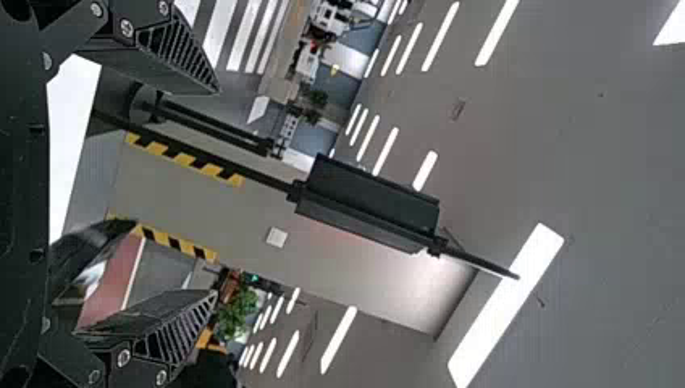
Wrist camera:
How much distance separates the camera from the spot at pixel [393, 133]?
About 656.4 cm from the camera.

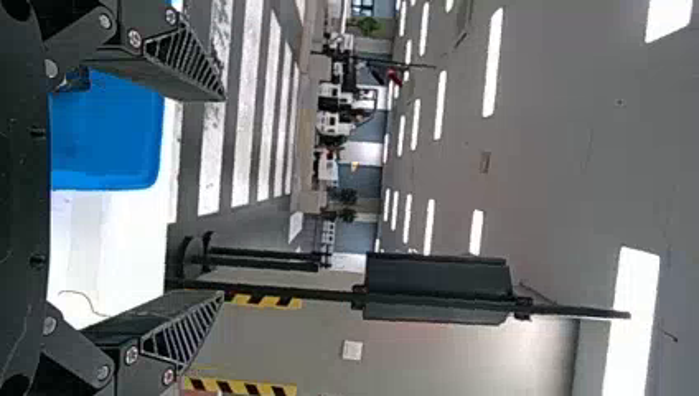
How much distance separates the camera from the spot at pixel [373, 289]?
About 164.2 cm from the camera.

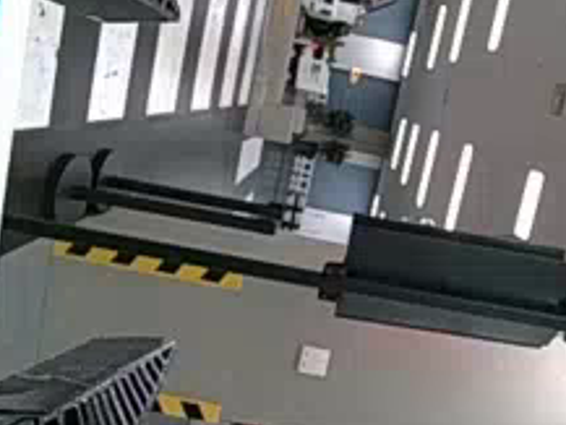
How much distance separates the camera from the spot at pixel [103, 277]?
About 245.5 cm from the camera.

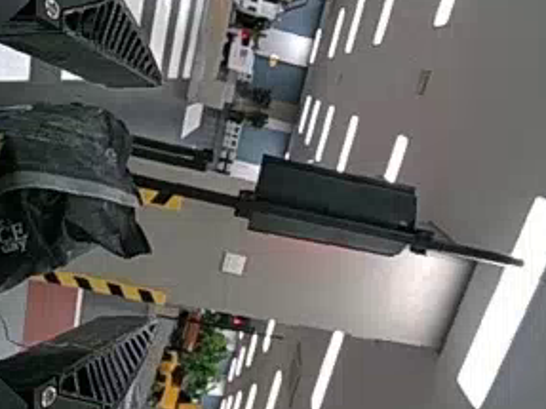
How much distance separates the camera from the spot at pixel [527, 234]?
About 215.4 cm from the camera.

